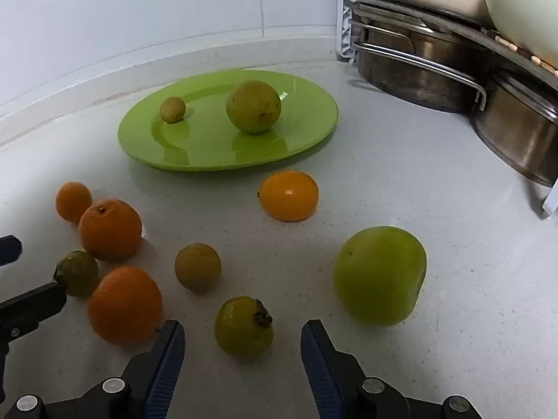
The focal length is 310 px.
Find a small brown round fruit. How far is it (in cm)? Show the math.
Location: (198, 264)
Endpoints: (177, 255), (218, 278)
Span in pixels = √((218 − 177)² + (278 − 255)²) = 47 px
Physical span ≈ 2.6 cm
Depth = focal length × physical span / span in pixels = 310 × 2.6 / 47 = 17.1 cm
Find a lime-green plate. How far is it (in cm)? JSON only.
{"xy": [203, 141], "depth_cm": 26.9}
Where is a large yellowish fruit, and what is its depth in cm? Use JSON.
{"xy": [253, 103], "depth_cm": 23.9}
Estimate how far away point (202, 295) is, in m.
0.172
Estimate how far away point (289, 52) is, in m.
0.411
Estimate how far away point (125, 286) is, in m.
0.136
